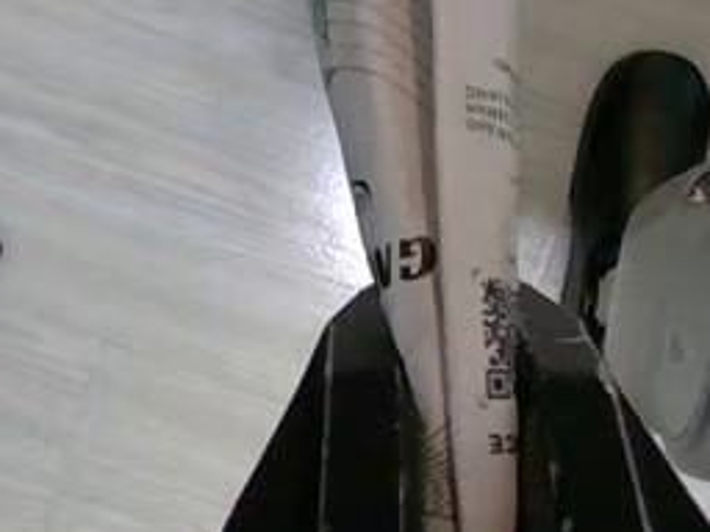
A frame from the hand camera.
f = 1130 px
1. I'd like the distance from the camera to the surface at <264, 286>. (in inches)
about 28.1 inches
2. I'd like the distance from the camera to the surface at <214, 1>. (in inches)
about 26.3 inches
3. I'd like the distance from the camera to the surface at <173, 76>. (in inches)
about 26.8 inches
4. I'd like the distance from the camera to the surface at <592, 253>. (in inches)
about 26.3 inches
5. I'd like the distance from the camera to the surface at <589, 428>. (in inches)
about 3.3 inches
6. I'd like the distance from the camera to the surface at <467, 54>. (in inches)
about 3.4 inches
